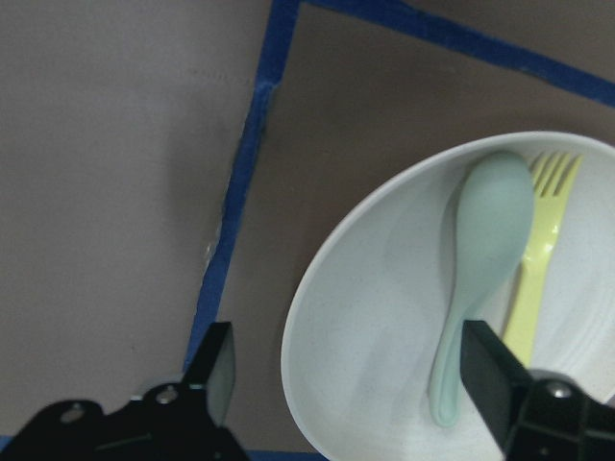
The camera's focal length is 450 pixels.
Prompt: Work out how much the end effector should move sideways and vertically to point at the fork near x=538, y=259. Report lengths in centimetres. Roughly is fine.
Response: 10 cm right, 1 cm up

Prompt: What planar nudge makes the fingers point straight at the spoon near x=479, y=250? Report lengths in centimetres. Roughly is fine.
Response: 6 cm right, 2 cm up

Prompt: The gripper must shift which way to line up with the plate near x=374, y=318, left or right?
Response: right

Prompt: What forward distance along the approach axis separates the fingertips from the plate near x=374, y=318? Report lengths in centimetres. Roughly is fine.
Response: about 7 cm

